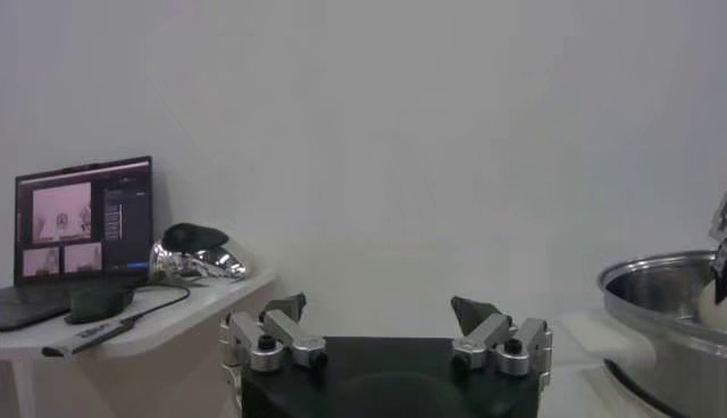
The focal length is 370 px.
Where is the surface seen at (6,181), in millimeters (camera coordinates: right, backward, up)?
(-837, -863, 68)

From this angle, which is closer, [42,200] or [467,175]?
[467,175]

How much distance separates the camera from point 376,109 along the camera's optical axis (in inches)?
26.64

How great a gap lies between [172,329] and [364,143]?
0.42 meters

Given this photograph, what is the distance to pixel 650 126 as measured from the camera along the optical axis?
1.924 ft

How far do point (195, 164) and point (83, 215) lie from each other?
10.91 inches

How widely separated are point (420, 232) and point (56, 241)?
77.9 centimetres

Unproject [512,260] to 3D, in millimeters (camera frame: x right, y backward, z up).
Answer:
(255, -643, -86)

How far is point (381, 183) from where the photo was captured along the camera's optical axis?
0.68 meters

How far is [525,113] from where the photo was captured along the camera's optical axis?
0.63m

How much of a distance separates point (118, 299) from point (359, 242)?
0.39 meters

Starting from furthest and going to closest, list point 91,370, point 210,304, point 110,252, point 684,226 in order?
1. point 91,370
2. point 110,252
3. point 684,226
4. point 210,304

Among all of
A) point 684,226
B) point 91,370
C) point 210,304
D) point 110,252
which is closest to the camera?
point 210,304

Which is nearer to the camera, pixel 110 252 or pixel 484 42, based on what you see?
pixel 484 42

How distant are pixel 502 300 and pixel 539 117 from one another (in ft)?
1.04

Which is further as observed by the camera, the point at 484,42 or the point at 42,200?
the point at 42,200

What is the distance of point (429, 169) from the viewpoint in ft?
2.17

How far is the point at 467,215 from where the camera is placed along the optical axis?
653 millimetres

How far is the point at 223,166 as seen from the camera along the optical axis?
0.74 metres

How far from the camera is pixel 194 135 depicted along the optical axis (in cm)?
75.4

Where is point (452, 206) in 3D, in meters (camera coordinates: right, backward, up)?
(0.154, -0.657, 0.008)

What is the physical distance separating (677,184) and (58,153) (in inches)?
47.55

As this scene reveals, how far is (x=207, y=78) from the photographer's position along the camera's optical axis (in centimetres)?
74.3
